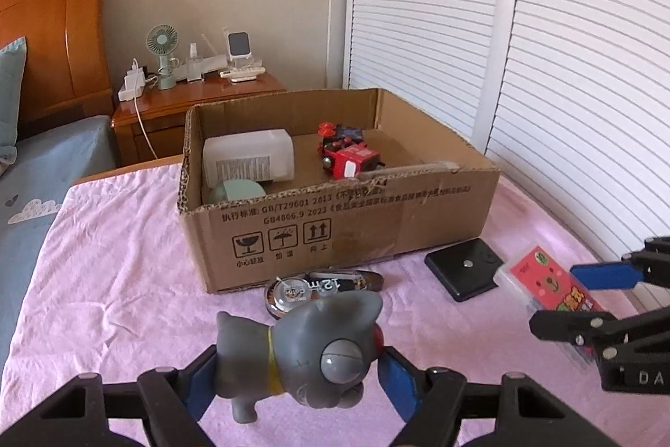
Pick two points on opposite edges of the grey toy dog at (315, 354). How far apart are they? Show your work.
Real size ≈ 6.2 cm
Endpoints: (217, 369), (382, 344)
Apparent size = √((382 - 217)² + (369 - 344)²) = 167 px
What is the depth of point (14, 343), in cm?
21.3
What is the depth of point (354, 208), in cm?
23.7
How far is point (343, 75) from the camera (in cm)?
121.8
